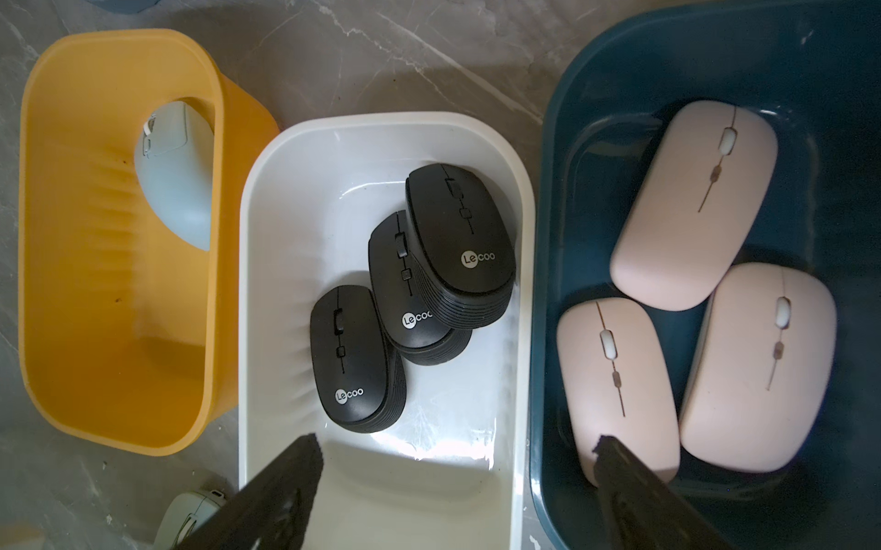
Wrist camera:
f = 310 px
Gripper needs to face the dark teal bin at (787, 60). What's the shift across and up/down, in m? Answer: Approximately 0.158 m to the right and 0.108 m up.
How deep is the white bin at (420, 484) relative to the fingertips, in the gripper's pointing direction, in m? Answer: The white bin at (420, 484) is 0.078 m ahead.
Which direction, left or right, aligns the end effector with the black mice at (356, 361)? Answer: For the black mice at (356, 361), it's left.
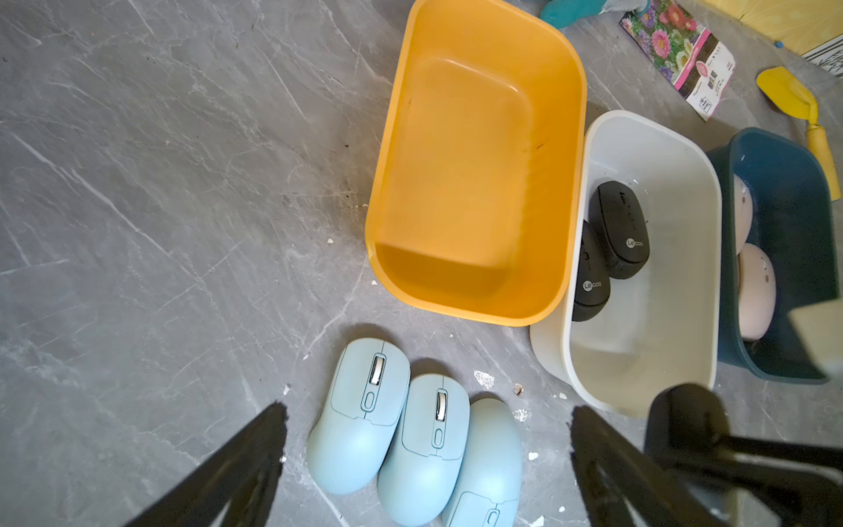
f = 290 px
Gripper needs to face the light blue mouse at (352, 432). What's the shift across and up/down, in m? Answer: Approximately 0.050 m to the left and 0.107 m down.
How deep is the white bin at (645, 348) relative to the fingertips, in the gripper's pointing direction, in m? Answer: The white bin at (645, 348) is 0.178 m ahead.
Which direction, left or right, aligns the end effector with the white bin at (645, 348)? Answer: For the white bin at (645, 348), it's right.
